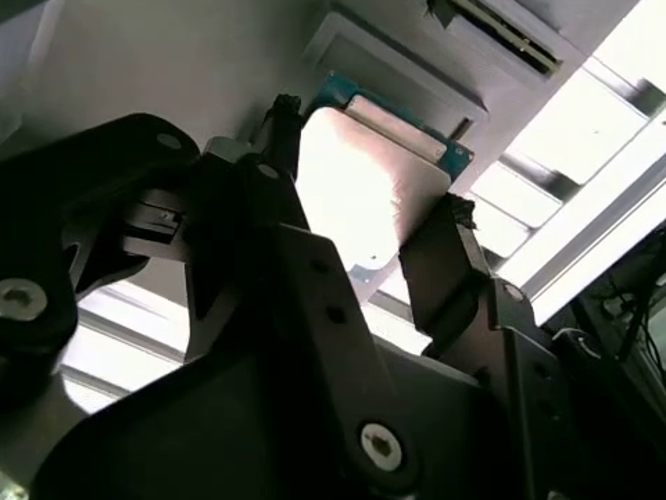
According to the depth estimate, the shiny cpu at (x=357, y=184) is 14.4 cm from the camera.
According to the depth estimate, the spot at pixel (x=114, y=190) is 8.9 cm from the camera.
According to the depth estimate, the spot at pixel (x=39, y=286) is 6.7 cm from the camera.
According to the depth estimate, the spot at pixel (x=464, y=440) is 7.9 cm from the camera.
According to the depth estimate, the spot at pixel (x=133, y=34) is 16.1 cm from the camera.
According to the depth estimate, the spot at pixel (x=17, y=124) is 17.9 cm from the camera.
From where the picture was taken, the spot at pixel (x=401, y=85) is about 15.9 cm away.
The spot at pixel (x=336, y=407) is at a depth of 6.5 cm.
